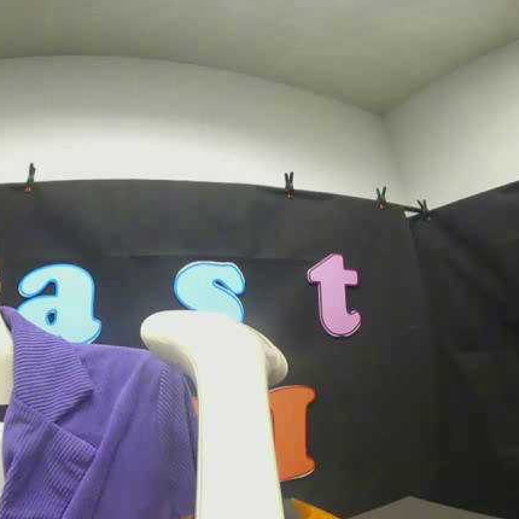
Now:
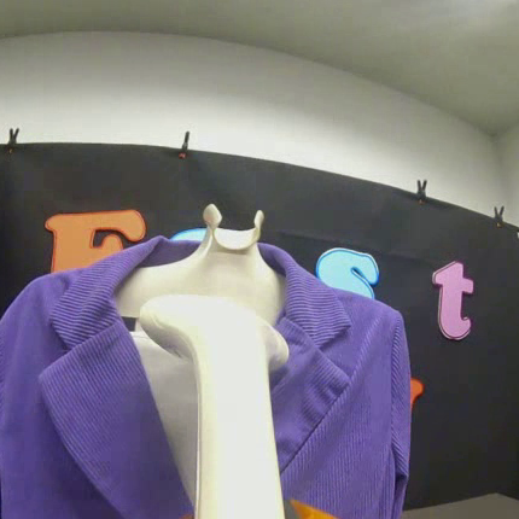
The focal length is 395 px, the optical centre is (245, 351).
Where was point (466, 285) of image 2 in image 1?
[349, 277]
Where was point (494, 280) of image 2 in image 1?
[382, 266]
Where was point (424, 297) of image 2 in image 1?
[301, 297]
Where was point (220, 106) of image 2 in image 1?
[83, 125]
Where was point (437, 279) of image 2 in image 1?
[314, 276]
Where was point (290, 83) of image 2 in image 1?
[157, 91]
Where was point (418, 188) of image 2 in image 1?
[285, 182]
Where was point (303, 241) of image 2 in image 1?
[158, 261]
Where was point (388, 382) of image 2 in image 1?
[156, 441]
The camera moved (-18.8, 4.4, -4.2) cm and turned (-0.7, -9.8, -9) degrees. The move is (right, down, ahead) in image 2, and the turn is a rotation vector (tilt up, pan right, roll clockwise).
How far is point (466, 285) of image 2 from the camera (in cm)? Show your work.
In image 1: (349, 277)
Lens distortion: too large to triangulate
Depth by eye ≈ 123.4 cm
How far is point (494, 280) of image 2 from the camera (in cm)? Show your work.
In image 1: (382, 266)
Lens distortion: too large to triangulate
Depth by eye ≈ 128.6 cm
